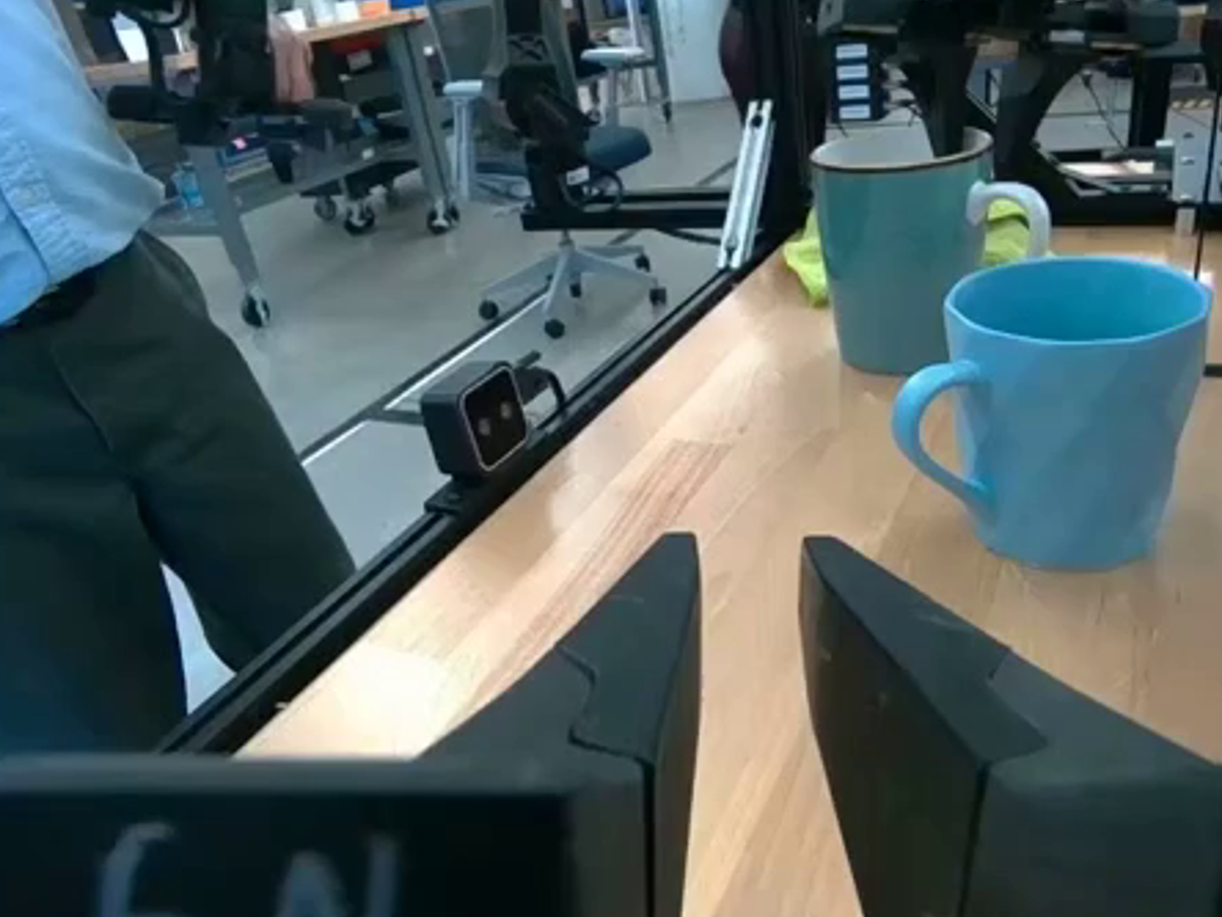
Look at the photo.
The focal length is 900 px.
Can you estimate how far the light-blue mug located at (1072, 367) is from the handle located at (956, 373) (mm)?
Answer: 39
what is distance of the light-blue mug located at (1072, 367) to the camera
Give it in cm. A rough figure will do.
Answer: 29
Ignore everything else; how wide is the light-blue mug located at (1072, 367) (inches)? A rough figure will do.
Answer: 3
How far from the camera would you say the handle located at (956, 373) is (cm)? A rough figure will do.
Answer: 32
